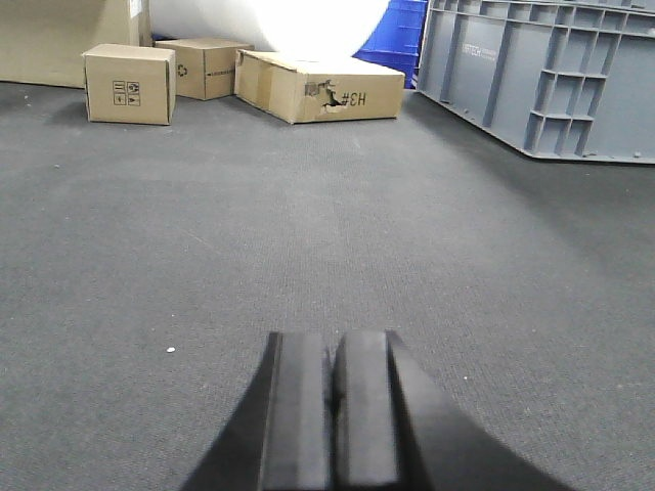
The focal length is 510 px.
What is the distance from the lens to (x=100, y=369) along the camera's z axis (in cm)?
30.7

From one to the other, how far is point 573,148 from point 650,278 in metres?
0.367

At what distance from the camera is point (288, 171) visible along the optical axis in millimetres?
662

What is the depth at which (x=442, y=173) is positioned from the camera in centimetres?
71.0

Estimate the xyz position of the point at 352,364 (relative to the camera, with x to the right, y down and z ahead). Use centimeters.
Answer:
(0.5, 2.5, 9.4)

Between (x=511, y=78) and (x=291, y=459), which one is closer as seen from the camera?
(x=291, y=459)

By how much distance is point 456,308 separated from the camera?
0.405 meters

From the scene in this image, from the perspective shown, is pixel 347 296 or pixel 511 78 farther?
pixel 511 78

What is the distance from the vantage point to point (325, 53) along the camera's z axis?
46.77 inches

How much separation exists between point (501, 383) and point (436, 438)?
0.283 metres

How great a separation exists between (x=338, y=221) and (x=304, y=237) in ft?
0.182

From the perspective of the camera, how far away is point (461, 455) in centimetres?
6.9

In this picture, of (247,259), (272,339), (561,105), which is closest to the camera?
(272,339)

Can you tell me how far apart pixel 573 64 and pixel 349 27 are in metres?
0.629

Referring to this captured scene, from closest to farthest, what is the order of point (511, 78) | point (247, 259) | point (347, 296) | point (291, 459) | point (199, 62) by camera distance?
point (291, 459), point (347, 296), point (247, 259), point (511, 78), point (199, 62)

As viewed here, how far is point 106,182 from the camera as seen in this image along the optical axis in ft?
1.874

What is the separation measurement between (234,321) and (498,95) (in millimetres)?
711

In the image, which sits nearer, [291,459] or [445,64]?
[291,459]

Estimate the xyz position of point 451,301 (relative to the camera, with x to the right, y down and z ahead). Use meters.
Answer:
(0.102, 0.059, 0.414)

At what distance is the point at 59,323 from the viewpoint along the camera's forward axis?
0.344 metres

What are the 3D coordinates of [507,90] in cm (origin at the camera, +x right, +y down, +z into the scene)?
(30.6, -23.6, 86.5)

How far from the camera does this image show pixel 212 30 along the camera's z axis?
1095 mm

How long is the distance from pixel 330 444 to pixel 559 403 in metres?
0.291
